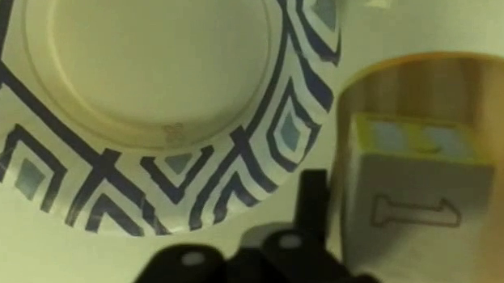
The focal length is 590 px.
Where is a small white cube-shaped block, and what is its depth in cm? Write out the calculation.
Pixel: (418, 169)
Edges: (343, 198), (484, 215)
Apparent size = √((484 - 343)² + (215 - 198)²) = 142 px
Physical size ≈ 3.3 cm
Distance from the camera = focal length × physical size / apparent size = 590 × 3.3 / 142 = 13.7 cm
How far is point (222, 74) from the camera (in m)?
0.26
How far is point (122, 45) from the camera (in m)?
0.25
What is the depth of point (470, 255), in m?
0.14
